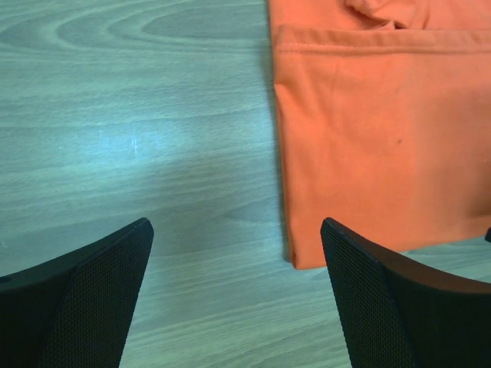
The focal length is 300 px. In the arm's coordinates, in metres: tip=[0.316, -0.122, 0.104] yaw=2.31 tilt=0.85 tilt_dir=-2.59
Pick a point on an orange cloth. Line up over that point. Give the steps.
Orange cloth: pixel (382, 82)
Where the gripper would land: (215, 206)
Gap right in the image ≈ 0.139 m
Gap up in the image ≈ 0.102 m
Image right, in the arm's axes = (cos(yaw), sin(yaw)) = (cos(2.31), sin(2.31)) = (-0.674, 0.739)
Image up, in the arm's axes = (-sin(yaw), cos(yaw)) = (-0.739, -0.674)
Move = gap right × image right + gap up × image up = 0.139 × (-0.674, 0.739) + 0.102 × (-0.739, -0.674) = (-0.169, 0.034) m
Target = tip + move = (0.316, -0.122) + (-0.169, 0.034) = (0.147, -0.088) m
Distance to move = √((-0.169)² + 0.034²) = 0.172 m
Lined up to begin with (within 0.02 m)? 0.172 ≥ 0.02, so no
